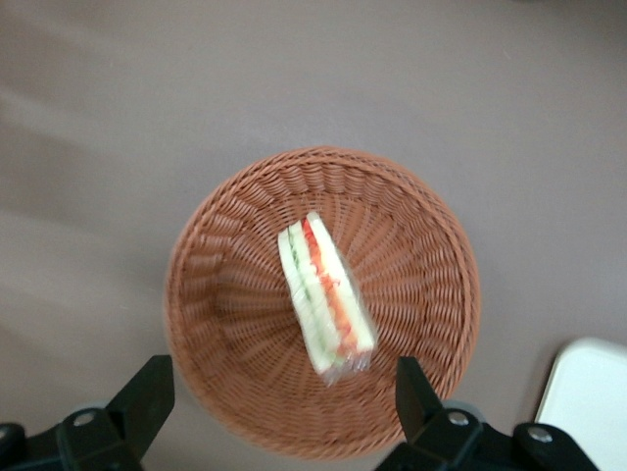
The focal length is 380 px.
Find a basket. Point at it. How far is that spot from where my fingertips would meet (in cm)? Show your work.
Where the fingertips would meet: at (287, 362), depth: about 16.3 cm
Basket: at (220, 324), depth: about 39.4 cm
Forward = object depth - fingertip depth = 39.4 - 16.3 = 23.1 cm
Right of the fingertips: about -8.7 cm
Down from the fingertips: about 3.4 cm
Distance = sqrt(forward^2 + right^2 + down^2) = sqrt(23.1^2 + (-8.7)^2 + 3.4^2) = 24.9 cm
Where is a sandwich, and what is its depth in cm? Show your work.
Pixel: (320, 293)
Edge pixels: (295, 310), (353, 283)
Size in pixels = sqrt((353 - 295)^2 + (310 - 283)^2) = 64 px
Actual size: about 5.3 cm
Depth = focal length * actual size / size in pixels = 380 * 5.3 / 64 = 31.5 cm
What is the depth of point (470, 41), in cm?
39.7
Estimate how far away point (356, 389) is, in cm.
39.2
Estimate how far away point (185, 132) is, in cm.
39.3
